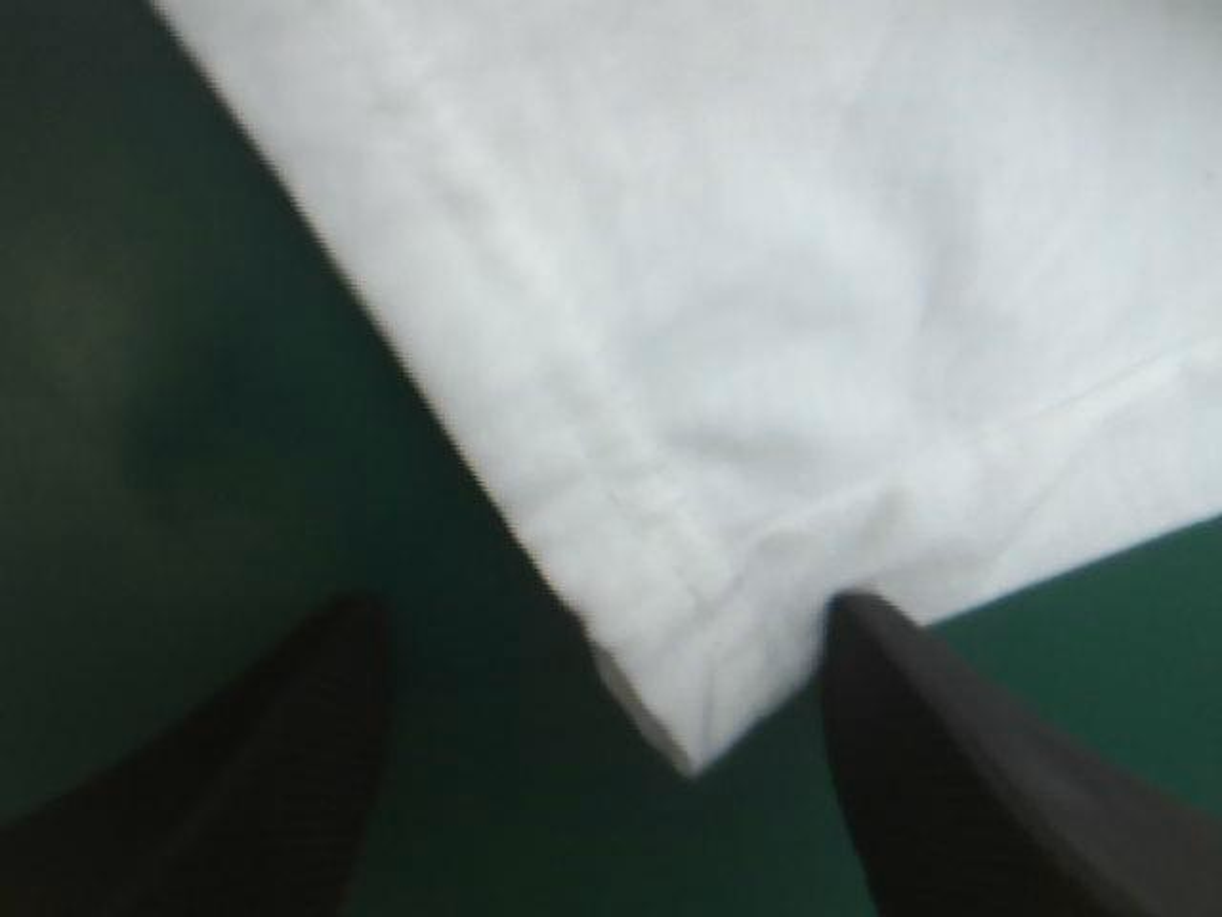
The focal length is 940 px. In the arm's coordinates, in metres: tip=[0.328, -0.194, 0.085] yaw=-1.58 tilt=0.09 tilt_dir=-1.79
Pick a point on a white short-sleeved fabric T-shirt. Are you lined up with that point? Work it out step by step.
White short-sleeved fabric T-shirt: at (787, 304)
Where the gripper would land: (616, 659)
Offset right in the image ≈ 0.021 m
Offset up in the image ≈ 0.045 m
Image right, in the arm's axes = (cos(yaw), sin(yaw)) = (cos(-1.58), sin(-1.58)) = (-0.009, -1.000)
Image up, in the arm's axes = (-sin(yaw), cos(yaw)) = (1.000, -0.009)
Move = offset right × image right + offset up × image up = 0.021 × (-0.009, -1.000) + 0.045 × (1.000, -0.009) = (0.045, -0.021) m
Target = tip + move = (0.328, -0.194) + (0.045, -0.021) = (0.373, -0.215) m
Length of the move = √(0.045² + (-0.021)²) = 0.050 m
Lined up (within 0.02 m)? 0.050 ≥ 0.02, so no
